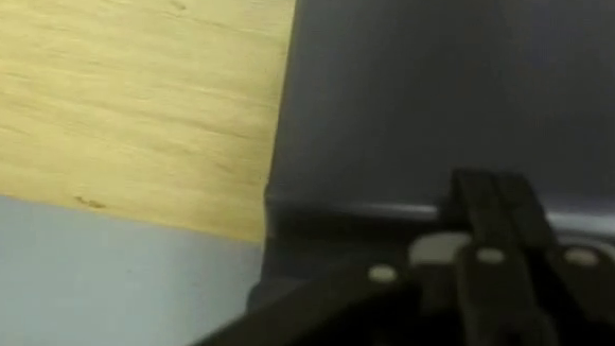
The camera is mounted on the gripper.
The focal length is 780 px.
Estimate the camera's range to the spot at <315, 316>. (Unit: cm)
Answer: ~10.9 cm
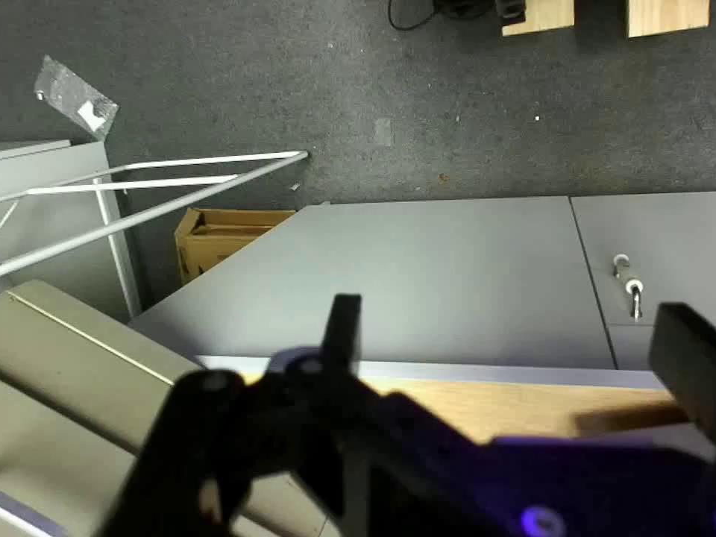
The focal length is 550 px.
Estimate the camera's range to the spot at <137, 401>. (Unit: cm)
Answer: ~48.7 cm
